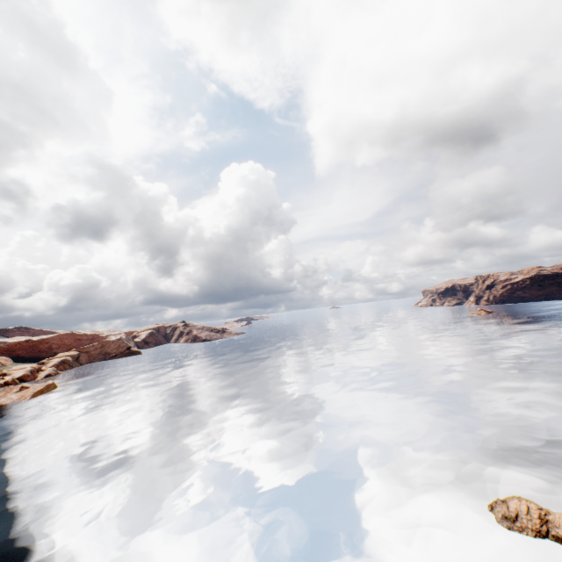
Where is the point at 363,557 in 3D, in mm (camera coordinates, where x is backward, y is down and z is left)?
(-13000, 12777, -3798)

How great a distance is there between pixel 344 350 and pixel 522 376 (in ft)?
112

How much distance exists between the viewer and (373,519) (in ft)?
49.6

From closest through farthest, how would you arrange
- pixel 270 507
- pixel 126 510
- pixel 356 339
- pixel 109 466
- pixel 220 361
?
1. pixel 270 507
2. pixel 126 510
3. pixel 109 466
4. pixel 220 361
5. pixel 356 339

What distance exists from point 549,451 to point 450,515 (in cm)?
1014

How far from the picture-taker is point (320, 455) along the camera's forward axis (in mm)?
22031

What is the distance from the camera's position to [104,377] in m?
68.4

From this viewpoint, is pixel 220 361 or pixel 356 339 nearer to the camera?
pixel 220 361

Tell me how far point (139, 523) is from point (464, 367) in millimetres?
42159

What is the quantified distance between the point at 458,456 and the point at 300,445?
11.7 metres

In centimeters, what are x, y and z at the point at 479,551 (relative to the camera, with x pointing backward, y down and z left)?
(-1259, 1213, -891)

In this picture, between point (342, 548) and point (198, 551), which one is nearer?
point (342, 548)

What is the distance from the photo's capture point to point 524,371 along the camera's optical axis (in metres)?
35.4

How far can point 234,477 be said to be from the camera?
20469 mm

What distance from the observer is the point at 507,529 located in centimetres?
1354

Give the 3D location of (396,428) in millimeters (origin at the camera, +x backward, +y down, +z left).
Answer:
(-24812, 13065, -10196)

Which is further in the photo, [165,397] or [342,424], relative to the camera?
[165,397]

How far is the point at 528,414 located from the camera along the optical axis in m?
24.5

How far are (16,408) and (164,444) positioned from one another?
133ft

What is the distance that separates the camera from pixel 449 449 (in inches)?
816

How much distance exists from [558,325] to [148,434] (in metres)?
84.1

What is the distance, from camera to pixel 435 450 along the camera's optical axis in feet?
68.1

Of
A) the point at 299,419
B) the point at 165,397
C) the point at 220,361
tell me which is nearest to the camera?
the point at 299,419
